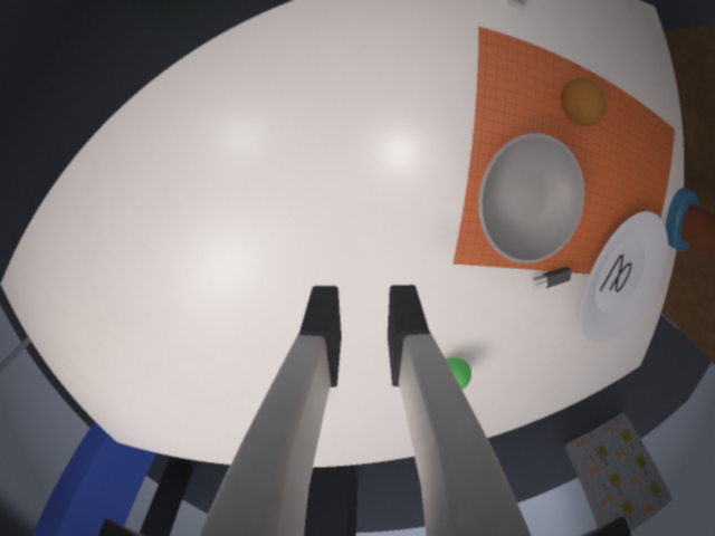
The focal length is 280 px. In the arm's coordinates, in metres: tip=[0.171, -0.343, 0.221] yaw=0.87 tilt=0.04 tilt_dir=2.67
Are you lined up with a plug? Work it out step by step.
Plug: at (551, 278)
Going straight down, the gripper lands at: (364, 213)
Error right in the picture ≈ 0.186 m
Error up in the picture ≈ -0.056 m
Picture right, in the arm's axes = (cos(yaw), sin(yaw)) = (cos(0.87), sin(0.87)) = (0.645, 0.764)
Picture up, in the arm's axes = (-sin(yaw), cos(yaw)) = (-0.764, 0.645)
Move = error right × picture right + error up × picture up = 0.186 × (0.645, 0.764) + (-0.056) × (-0.764, 0.645) = (0.163, 0.106) m
Goal = tip + move = (0.171, -0.343) + (0.163, 0.106) = (0.334, -0.237) m
Length of the move = √(0.163² + 0.106²) = 0.194 m
Lined up (within 0.02 m)? 0.194 ≥ 0.02, so no
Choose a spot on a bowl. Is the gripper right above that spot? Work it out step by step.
Bowl: at (531, 198)
Going straight down, the gripper lands at: (364, 213)
Error right in the picture ≈ 0.147 m
Error up in the picture ≈ 0.019 m
Picture right, in the arm's axes = (cos(yaw), sin(yaw)) = (cos(0.87), sin(0.87)) = (0.645, 0.764)
Picture up, in the arm's axes = (-sin(yaw), cos(yaw)) = (-0.764, 0.645)
Move = error right × picture right + error up × picture up = 0.147 × (0.645, 0.764) + 0.019 × (-0.764, 0.645) = (0.080, 0.125) m
Goal = tip + move = (0.171, -0.343) + (0.080, 0.125) = (0.251, -0.218) m
Length of the move = √(0.080² + 0.125²) = 0.148 m
Lined up (within 0.02 m)? 0.148 ≥ 0.02, so no
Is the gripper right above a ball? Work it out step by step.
Ball: at (460, 371)
Going straight down, the gripper lands at: (364, 213)
Error right in the picture ≈ 0.098 m
Error up in the picture ≈ -0.153 m
Picture right, in the arm's axes = (cos(yaw), sin(yaw)) = (cos(0.87), sin(0.87)) = (0.645, 0.764)
Picture up, in the arm's axes = (-sin(yaw), cos(yaw)) = (-0.764, 0.645)
Move = error right × picture right + error up × picture up = 0.098 × (0.645, 0.764) + (-0.153) × (-0.764, 0.645) = (0.180, -0.024) m
Goal = tip + move = (0.171, -0.343) + (0.180, -0.024) = (0.351, -0.367) m
Length of the move = √(0.180² + (-0.024)²) = 0.182 m
Lined up (within 0.02 m)? 0.182 ≥ 0.02, so no
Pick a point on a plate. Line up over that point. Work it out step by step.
Plate: at (639, 286)
Going straight down, the gripper lands at: (364, 213)
Error right in the picture ≈ 0.377 m
Error up in the picture ≈ -0.078 m
Picture right, in the arm's axes = (cos(yaw), sin(yaw)) = (cos(0.87), sin(0.87)) = (0.645, 0.764)
Picture up, in the arm's axes = (-sin(yaw), cos(yaw)) = (-0.764, 0.645)
Move = error right × picture right + error up × picture up = 0.377 × (0.645, 0.764) + (-0.078) × (-0.764, 0.645) = (0.303, 0.238) m
Goal = tip + move = (0.171, -0.343) + (0.303, 0.238) = (0.474, -0.105) m
Length of the move = √(0.303² + 0.238²) = 0.385 m
Lined up to begin with (within 0.02 m)? 0.385 ≥ 0.02, so no
